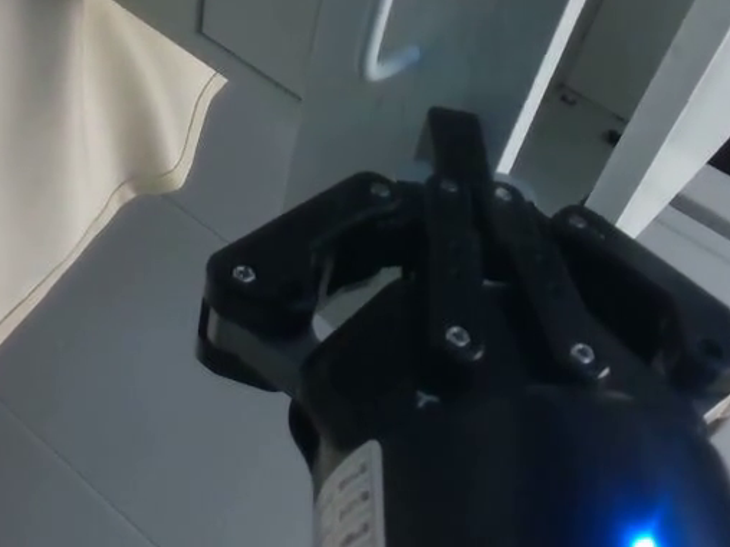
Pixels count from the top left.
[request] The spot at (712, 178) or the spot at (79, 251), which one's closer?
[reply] the spot at (79, 251)
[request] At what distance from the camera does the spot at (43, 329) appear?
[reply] around 1.37 meters
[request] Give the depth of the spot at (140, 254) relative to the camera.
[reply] around 1.39 meters
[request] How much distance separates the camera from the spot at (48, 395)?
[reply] around 1.34 meters
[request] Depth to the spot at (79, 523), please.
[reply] around 1.26 meters
